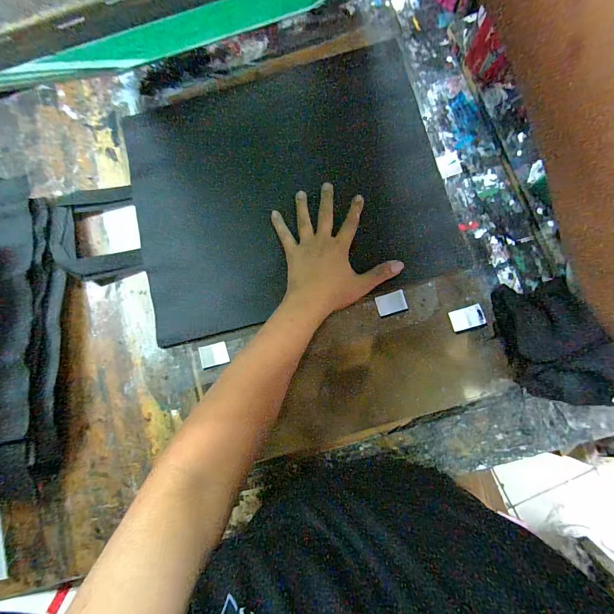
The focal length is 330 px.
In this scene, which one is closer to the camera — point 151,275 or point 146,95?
point 151,275

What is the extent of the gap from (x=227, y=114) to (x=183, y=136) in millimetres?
77

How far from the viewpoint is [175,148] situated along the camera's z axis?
1.662ft

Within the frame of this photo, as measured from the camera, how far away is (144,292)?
48.1 centimetres

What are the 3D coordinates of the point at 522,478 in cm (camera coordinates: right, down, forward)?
(80.2, 63.7, 121.6)

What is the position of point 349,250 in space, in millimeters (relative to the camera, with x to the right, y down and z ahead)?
(59, -77, 448)

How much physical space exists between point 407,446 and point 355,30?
1.889 ft

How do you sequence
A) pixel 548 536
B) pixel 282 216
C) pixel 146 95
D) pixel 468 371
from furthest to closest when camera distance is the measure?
pixel 548 536 > pixel 146 95 > pixel 282 216 > pixel 468 371

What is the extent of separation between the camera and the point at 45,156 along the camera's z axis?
1.696ft

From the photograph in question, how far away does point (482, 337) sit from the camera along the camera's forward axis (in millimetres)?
429

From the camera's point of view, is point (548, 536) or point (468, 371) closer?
point (468, 371)

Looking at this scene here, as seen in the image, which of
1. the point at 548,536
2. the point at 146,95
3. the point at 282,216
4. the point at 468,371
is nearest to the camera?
the point at 468,371

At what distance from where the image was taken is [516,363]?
422 mm

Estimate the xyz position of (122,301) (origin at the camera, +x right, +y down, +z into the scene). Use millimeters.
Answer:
(-274, -9, 484)

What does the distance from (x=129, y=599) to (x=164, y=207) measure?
44.6 cm

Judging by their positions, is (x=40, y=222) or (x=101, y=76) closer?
(x=40, y=222)

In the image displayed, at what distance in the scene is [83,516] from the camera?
1.440 ft

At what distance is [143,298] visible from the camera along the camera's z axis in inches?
18.88

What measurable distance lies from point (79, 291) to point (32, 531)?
1.097ft

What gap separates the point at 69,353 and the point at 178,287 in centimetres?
17.6

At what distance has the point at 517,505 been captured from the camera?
48.17 inches

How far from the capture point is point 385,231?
45.9 centimetres

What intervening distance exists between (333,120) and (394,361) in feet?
1.178
